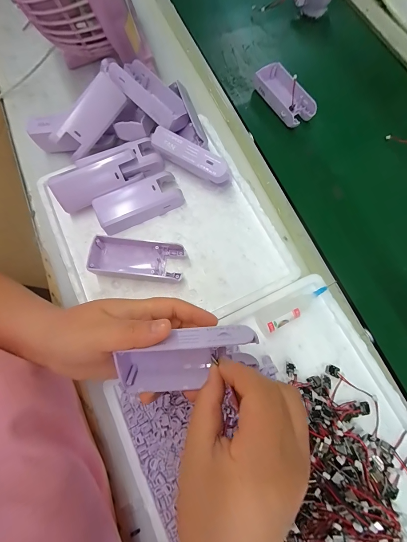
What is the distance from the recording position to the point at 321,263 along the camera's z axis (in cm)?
34.9

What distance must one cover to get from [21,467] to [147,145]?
353mm

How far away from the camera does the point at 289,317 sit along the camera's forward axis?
287mm

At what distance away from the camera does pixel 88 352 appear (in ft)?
0.641

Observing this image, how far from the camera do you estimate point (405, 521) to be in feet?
0.820

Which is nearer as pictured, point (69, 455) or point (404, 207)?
point (69, 455)

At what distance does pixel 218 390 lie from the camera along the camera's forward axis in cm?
18.5

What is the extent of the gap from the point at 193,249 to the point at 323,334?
7.19 inches

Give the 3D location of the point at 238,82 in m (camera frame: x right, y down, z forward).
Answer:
(0.058, -0.316, 0.447)

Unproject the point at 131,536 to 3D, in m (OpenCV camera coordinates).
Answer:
(-0.072, 0.267, 0.268)

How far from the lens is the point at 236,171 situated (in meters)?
0.361

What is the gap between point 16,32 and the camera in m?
0.464

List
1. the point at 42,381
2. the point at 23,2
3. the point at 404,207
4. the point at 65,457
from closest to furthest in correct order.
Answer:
the point at 65,457
the point at 42,381
the point at 23,2
the point at 404,207

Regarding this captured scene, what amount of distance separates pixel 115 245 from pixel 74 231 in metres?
0.060

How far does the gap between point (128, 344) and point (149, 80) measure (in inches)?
13.72

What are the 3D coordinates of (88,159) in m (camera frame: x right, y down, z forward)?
(-0.152, -0.147, 0.353)

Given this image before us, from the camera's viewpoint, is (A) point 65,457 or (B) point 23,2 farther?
(B) point 23,2

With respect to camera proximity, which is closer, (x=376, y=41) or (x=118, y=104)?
(x=118, y=104)

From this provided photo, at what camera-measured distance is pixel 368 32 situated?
0.468m

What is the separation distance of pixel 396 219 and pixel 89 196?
0.501 meters

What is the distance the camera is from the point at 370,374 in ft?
0.940

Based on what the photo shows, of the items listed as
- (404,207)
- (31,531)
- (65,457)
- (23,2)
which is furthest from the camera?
(404,207)

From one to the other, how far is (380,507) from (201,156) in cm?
37.4
